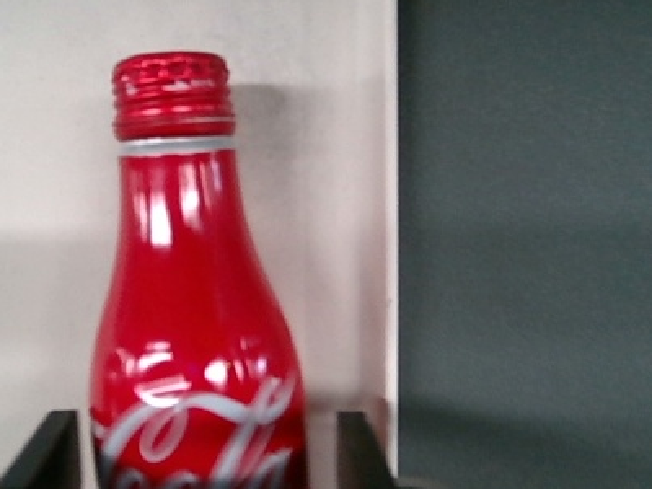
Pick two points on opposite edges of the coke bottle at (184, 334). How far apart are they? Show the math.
Real size ≈ 4.5 cm
Endpoints: (96, 339), (288, 330)
Apparent size = √((288 − 96)² + (339 − 330)²) = 192 px
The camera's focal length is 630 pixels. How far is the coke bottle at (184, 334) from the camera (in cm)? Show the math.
Depth = focal length × real size / apparent size = 630 × 4.5 / 192 = 14.8 cm
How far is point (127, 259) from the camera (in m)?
0.15
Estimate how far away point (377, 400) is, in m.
0.18
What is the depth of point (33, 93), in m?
0.18
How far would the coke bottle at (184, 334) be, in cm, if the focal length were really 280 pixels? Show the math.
Depth = focal length × real size / apparent size = 280 × 4.5 / 192 = 6.6 cm
